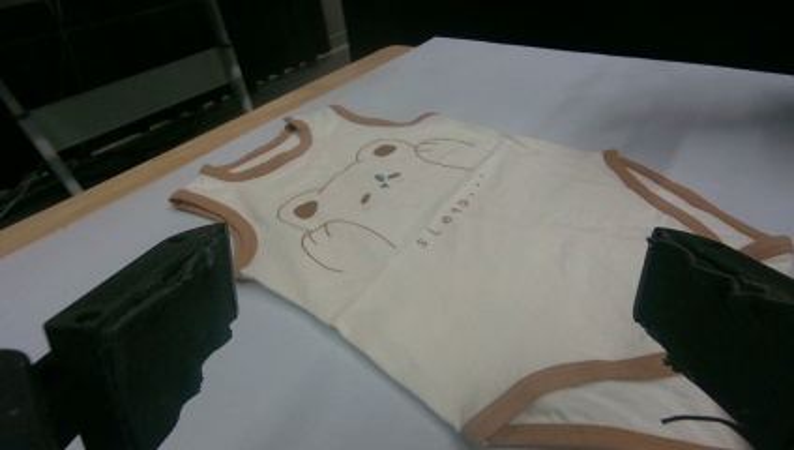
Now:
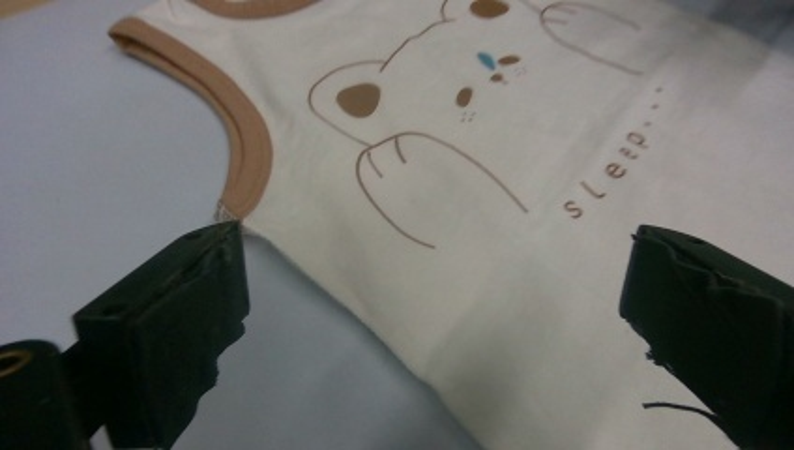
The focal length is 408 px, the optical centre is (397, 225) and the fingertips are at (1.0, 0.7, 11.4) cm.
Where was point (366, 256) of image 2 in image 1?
[305, 279]
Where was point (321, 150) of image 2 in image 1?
[283, 237]
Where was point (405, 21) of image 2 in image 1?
[334, 166]
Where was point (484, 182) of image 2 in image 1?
[372, 237]
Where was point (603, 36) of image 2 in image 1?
[452, 153]
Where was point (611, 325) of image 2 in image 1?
[440, 296]
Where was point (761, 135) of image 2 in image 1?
[537, 189]
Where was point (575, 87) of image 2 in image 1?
[431, 182]
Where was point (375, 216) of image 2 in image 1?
[311, 262]
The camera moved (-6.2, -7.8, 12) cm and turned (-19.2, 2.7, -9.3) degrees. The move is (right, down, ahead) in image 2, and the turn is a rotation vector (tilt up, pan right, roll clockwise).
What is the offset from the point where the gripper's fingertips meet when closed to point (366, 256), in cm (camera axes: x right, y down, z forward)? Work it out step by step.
In image 1: (305, 279)
Lens distortion: small
With the camera's turn undone = (305, 279) rotated by (19.2, -2.7, 9.3) degrees = (286, 123)
Parallax in y = 123 - 256 = -133 px
Pixels from centre = 123 - 225 = -102 px
Depth = (focal length * move down - pixels from centre * move ahead) / parallax = (408 * (-7.8) - (-102) * 12) / (-133) = (-3182.4 - (-1224)) / (-133) = -1958.4 / (-133) = 14.7 cm
Right of the camera = (x - centre x) * depth / focal length = (366 - 397) * 14.7 / 408 = -1.1 cm
Down from the camera = (y - centre y) * depth / focal length = (256 - 225) * 14.7 / 408 = 1.1 cm
Offset = (right, down, depth) - fingertips = (-1.1, 1.1, 14.7) - (1.0, 0.7, 11.4) = (-2.1, 0.4, 3.3) cm
Between the fingers? no
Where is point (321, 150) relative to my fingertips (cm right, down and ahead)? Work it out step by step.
In image 1: (283, 237)
Lens distortion: small
With the camera's turn undone = (283, 237) rotated by (19.2, -2.7, 9.3) degrees = (266, 74)
Parallax in y = 74 - 150 = -76 px
Pixels from centre = 74 - 225 = -151 px
Depth = (focal length * move down - pixels from centre * move ahead) / parallax = (408 * (-7.8) - (-151) * 12) / (-76) = (-3182.4 - (-1812)) / (-76) = -1370.4 / (-76) = 18.0 cm
Right of the camera = (x - centre x) * depth / focal length = (321 - 397) * 18.0 / 408 = -3.4 cm
Down from the camera = (y - centre y) * depth / focal length = (150 - 225) * 18.0 / 408 = -3.3 cm
Offset = (right, down, depth) - fingertips = (-3.4, -3.3, 18.0) - (1.0, 0.7, 11.4) = (-4.4, -4.0, 6.6) cm
Between the fingers? no
